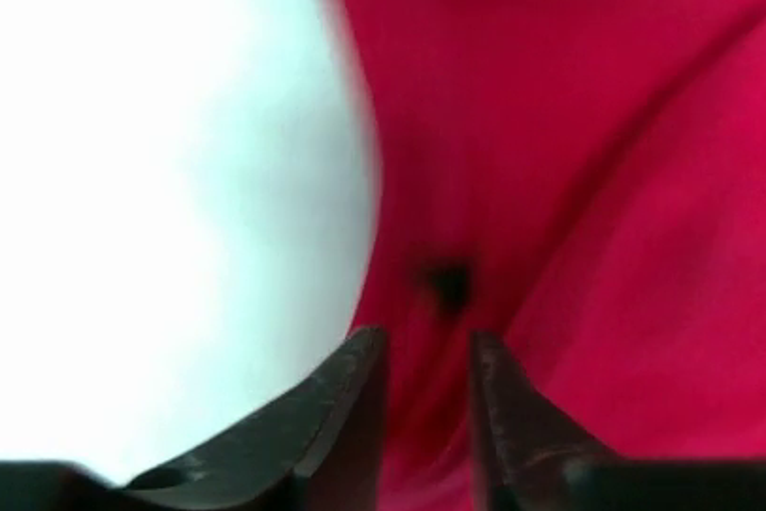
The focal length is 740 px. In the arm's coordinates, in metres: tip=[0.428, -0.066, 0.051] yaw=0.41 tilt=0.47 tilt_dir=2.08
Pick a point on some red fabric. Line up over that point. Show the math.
Red fabric: at (716, 68)
Spot straight below the gripper: (436, 282)
Gap right in the image ≈ 0.058 m
Gap up in the image ≈ 0.050 m
Image right, in the arm's axes = (cos(yaw), sin(yaw)) = (cos(0.41), sin(0.41)) = (0.917, 0.399)
Image up, in the arm's axes = (-sin(yaw), cos(yaw)) = (-0.399, 0.917)
Move = gap right · image right + gap up · image up = 0.058 · (0.917, 0.399) + 0.050 · (-0.399, 0.917) = (0.033, 0.069) m
Goal = tip + move = (0.428, -0.066) + (0.033, 0.069) = (0.461, 0.003) m
Distance to move = √(0.033² + 0.069²) = 0.076 m
Lined up before moving (within 0.02 m)? 0.076 ≥ 0.02, so no
